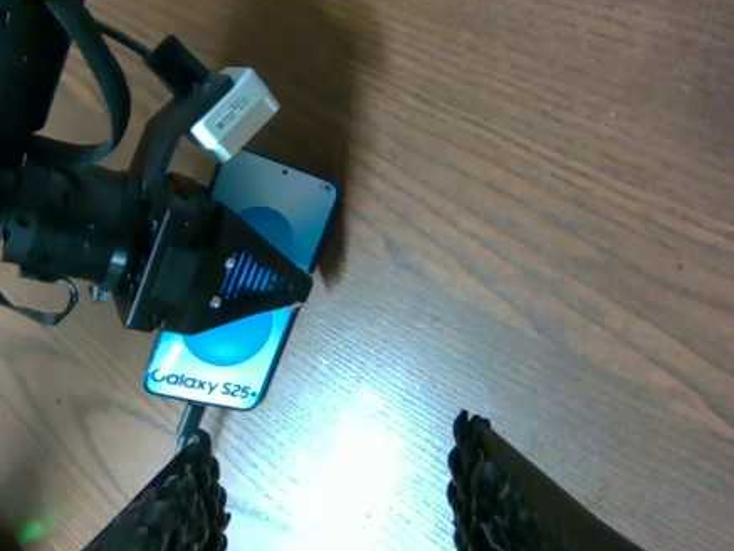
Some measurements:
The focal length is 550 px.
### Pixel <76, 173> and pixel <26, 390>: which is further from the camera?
pixel <26, 390>

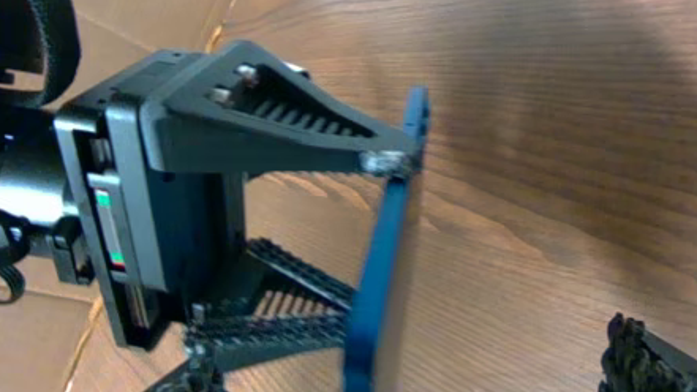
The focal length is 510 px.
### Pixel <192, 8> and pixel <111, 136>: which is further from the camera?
pixel <192, 8>

